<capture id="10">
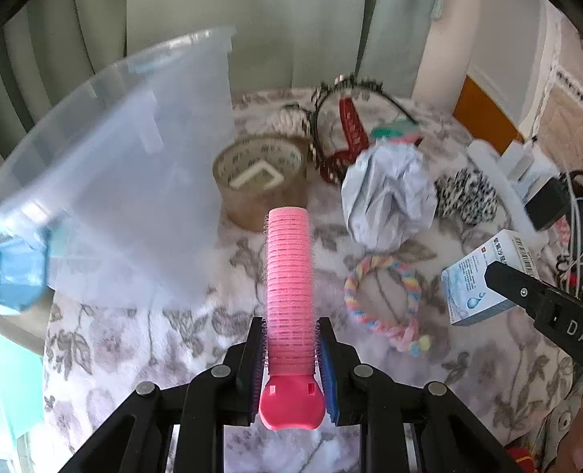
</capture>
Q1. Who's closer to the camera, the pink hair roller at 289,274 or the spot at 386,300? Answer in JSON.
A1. {"estimate": "pink hair roller at 289,274"}

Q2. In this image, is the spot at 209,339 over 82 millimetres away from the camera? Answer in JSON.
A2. {"estimate": true}

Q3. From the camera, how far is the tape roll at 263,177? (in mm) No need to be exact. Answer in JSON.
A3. {"estimate_mm": 265}

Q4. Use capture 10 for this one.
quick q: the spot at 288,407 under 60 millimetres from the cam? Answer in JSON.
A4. {"estimate": false}

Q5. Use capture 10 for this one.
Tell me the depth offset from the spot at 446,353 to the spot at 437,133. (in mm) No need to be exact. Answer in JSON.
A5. {"estimate_mm": 206}

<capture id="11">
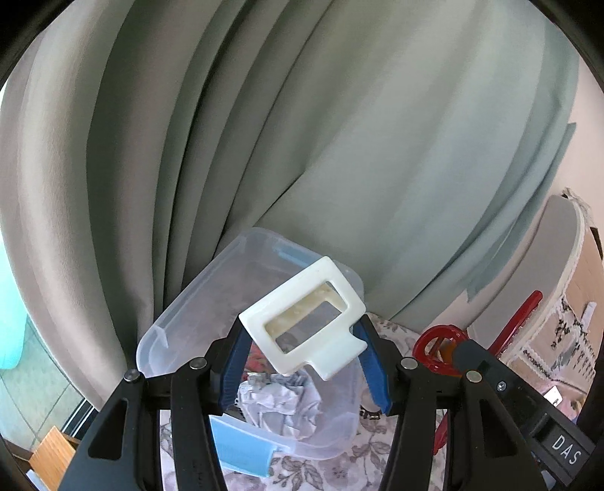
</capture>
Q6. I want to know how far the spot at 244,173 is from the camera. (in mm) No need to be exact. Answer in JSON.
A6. {"estimate_mm": 406}

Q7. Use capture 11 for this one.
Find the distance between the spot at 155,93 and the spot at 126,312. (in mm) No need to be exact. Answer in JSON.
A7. {"estimate_mm": 299}

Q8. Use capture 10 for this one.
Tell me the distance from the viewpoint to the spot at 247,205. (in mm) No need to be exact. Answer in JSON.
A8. {"estimate_mm": 235}

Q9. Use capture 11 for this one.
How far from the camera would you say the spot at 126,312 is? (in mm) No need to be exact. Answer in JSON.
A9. {"estimate_mm": 273}

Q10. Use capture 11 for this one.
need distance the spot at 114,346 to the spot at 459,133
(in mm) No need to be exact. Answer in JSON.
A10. {"estimate_mm": 653}

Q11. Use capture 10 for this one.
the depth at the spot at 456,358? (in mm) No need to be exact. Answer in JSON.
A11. {"estimate_mm": 174}

